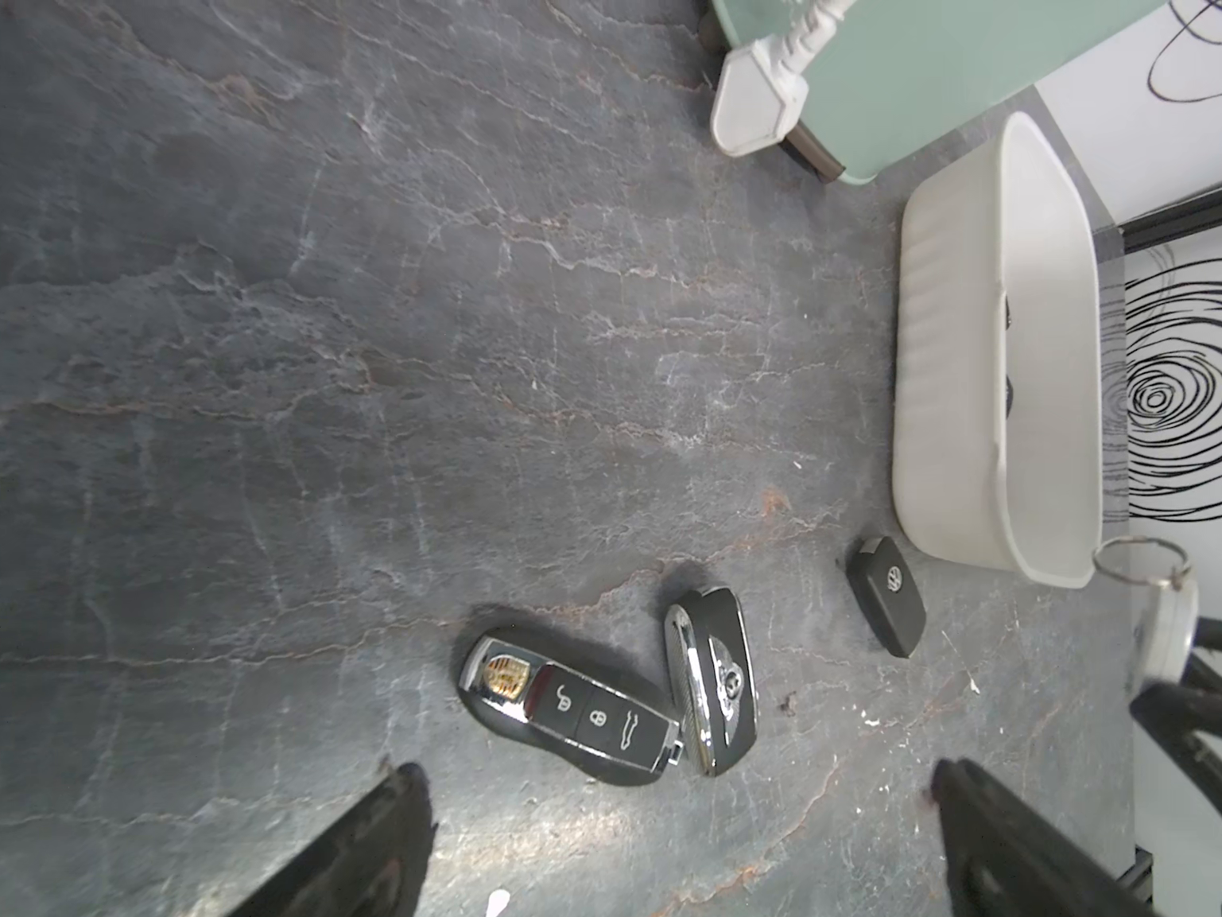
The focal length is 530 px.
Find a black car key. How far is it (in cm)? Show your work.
Pixel: (888, 606)
Edge pixels: (862, 542), (915, 649)
Apparent span = √((915 − 862)² + (649 − 542)²) = 119 px
True span ≈ 6.6 cm
Depth = focal length × true span ÷ apparent span = 530 × 6.6 ÷ 119 = 29.4 cm
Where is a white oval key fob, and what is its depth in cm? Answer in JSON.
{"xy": [1162, 634], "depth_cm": 17.4}
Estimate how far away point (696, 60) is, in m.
0.233
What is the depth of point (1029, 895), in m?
0.070
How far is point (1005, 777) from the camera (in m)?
0.391
